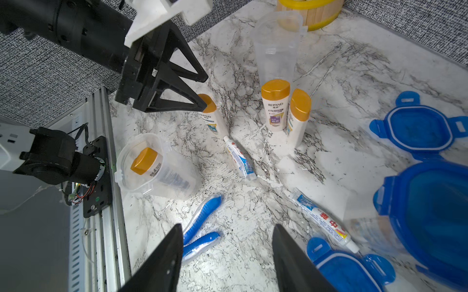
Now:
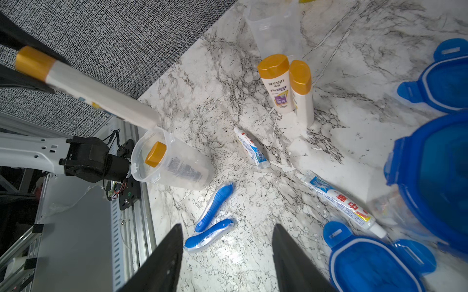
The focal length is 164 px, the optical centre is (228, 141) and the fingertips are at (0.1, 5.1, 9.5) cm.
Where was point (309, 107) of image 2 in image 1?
[302, 131]
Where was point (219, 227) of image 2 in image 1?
[206, 241]
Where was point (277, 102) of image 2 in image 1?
[271, 121]
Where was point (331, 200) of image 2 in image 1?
[315, 218]
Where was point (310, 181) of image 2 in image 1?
[297, 199]
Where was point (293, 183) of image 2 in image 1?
[280, 199]
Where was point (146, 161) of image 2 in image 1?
[132, 167]
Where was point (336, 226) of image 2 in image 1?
[318, 241]
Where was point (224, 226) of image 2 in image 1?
[211, 240]
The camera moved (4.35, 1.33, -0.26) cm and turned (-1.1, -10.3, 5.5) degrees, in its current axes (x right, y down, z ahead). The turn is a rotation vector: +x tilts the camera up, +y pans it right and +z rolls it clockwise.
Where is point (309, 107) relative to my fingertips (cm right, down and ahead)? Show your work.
Match in image 1: (302, 131)
Lens distortion: small
Without the rotation = (302, 131) rotated by (1.1, 10.3, -5.5) degrees = (340, 117)
Disparity in x = 340 - 309 = 31 px
Pixels from centre = 340 - 228 = 112 px
Depth = (focal length × move right - pixels from centre × move ahead) / disparity = (164 × 4.35 - 112 × (-0.26)) / 31 = (713.4 - (-29.12)) / 31 = 742.52 / 31 = 24.0 cm
Right of the camera ≈ 11.9 cm
Down from the camera ≈ -4.7 cm
Offset = (right, down, depth) - fingertips = (11.9, -4.7, 24.0) - (0.1, 5.1, 9.5) = (11.8, -9.8, 14.5) cm
Between the fingers? no
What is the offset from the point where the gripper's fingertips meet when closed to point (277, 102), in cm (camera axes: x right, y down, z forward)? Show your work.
Match in image 1: (271, 121)
Lens distortion: small
Without the rotation = (271, 121) rotated by (1.1, 10.3, -5.5) degrees = (302, 111)
Disparity in x = 302 - 277 = 25 px
Pixels from centre = 302 - 228 = 74 px
Depth = (focal length × move right - pixels from centre × move ahead) / disparity = (164 × 4.35 - 74 × (-0.26)) / 25 = (713.4 - (-19.24)) / 25 = 732.64 / 25 = 29.3 cm
Right of the camera ≈ 8.9 cm
Down from the camera ≈ -6.6 cm
Offset = (right, down, depth) - fingertips = (8.9, -6.6, 29.3) - (0.1, 5.1, 9.5) = (8.8, -11.7, 19.8) cm
Between the fingers? no
